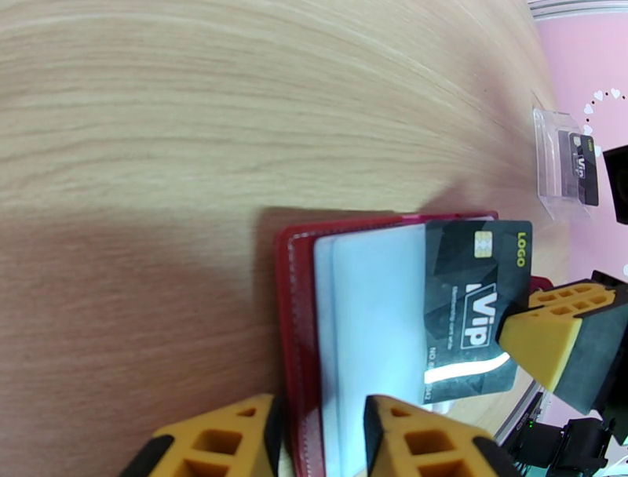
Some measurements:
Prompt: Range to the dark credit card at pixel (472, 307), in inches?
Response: Roughly 5.0 inches.

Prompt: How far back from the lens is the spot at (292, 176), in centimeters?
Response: Approximately 9.5 centimeters.

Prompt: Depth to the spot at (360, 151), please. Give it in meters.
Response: Approximately 0.111 meters.

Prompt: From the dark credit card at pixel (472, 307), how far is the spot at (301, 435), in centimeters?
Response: It comes to 8.7 centimeters.

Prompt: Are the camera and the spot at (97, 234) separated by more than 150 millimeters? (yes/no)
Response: no

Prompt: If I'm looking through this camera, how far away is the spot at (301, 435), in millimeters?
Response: Estimated at 91 millimeters.

